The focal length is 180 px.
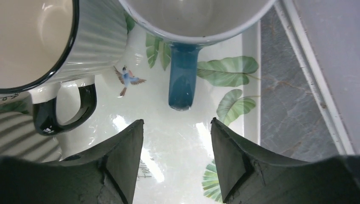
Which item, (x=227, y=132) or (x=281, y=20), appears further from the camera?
(x=281, y=20)

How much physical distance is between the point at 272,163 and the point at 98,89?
0.578 ft

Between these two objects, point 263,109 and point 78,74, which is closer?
point 78,74

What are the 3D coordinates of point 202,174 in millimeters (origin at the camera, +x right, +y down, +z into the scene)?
(28, 85, 216)

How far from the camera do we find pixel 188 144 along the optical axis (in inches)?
8.13

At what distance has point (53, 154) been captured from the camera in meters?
0.17

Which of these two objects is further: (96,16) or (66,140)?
(66,140)

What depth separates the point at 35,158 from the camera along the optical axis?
0.15 m

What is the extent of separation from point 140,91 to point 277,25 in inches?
6.11

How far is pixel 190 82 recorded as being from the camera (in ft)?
0.35

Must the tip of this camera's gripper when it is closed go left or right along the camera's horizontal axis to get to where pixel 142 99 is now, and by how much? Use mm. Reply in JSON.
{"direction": "left", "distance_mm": 37}

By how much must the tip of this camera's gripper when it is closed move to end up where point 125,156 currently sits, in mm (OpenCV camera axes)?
(-27, 12, -53)

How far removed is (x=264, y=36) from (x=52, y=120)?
197 mm

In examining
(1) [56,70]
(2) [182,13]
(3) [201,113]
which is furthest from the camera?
(3) [201,113]

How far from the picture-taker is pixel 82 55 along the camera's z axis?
0.337 feet

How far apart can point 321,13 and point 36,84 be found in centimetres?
24.5

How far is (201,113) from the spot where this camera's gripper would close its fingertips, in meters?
0.06

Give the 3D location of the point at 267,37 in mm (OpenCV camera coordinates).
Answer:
(90, -67, 187)

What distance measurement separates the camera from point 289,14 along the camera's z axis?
0.18m

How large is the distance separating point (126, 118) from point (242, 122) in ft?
0.41

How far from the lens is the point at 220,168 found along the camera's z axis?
0.12 meters

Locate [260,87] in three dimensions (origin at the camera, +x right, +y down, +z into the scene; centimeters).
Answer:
(8.0, -1.5, 18.1)

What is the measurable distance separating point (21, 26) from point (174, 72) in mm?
163

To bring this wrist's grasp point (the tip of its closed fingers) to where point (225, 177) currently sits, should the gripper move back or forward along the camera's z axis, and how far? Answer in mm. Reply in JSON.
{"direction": "back", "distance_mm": 47}

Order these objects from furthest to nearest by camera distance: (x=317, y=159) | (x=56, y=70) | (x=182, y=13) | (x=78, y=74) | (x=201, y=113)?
(x=317, y=159) → (x=201, y=113) → (x=182, y=13) → (x=78, y=74) → (x=56, y=70)

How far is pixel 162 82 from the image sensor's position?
19.0 cm

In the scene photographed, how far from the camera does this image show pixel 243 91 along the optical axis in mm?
193
